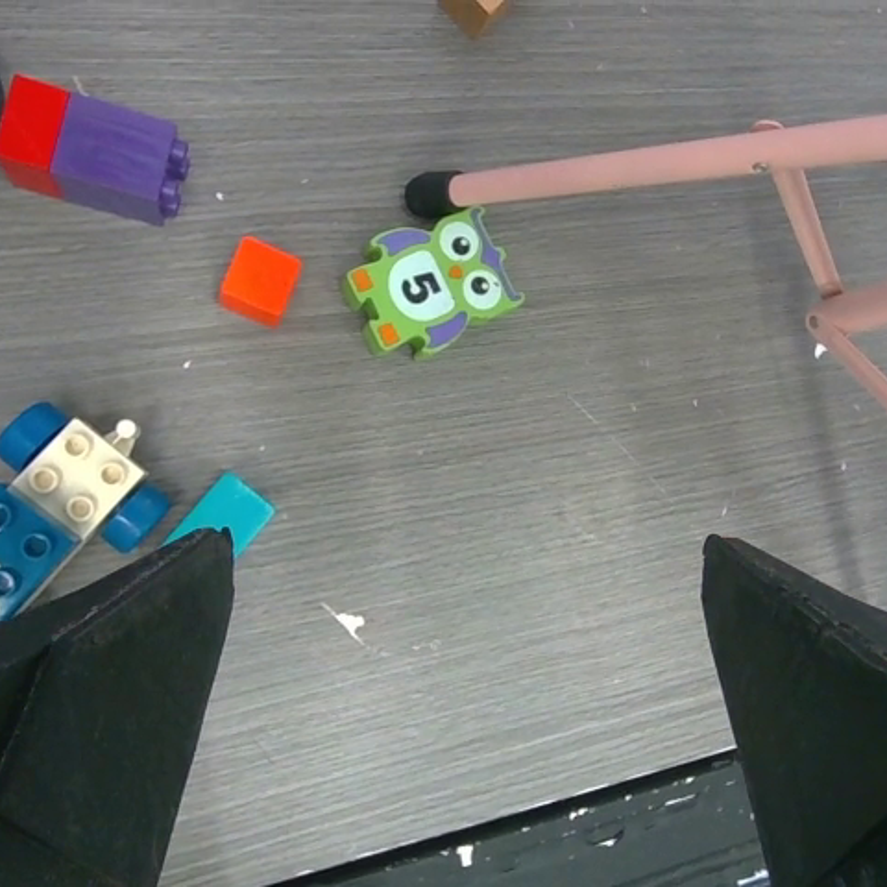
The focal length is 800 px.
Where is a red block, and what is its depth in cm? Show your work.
Pixel: (36, 100)
Edge pixels: (25, 188), (35, 79)
Apparent size = sqrt((35 - 25)^2 + (188 - 79)^2) = 109 px
Physical size ≈ 3.9 cm
Distance = focal length * physical size / apparent size = 800 * 3.9 / 109 = 28.6 cm
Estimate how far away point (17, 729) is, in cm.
8.0
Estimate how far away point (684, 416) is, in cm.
39.5
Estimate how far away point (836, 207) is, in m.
0.430
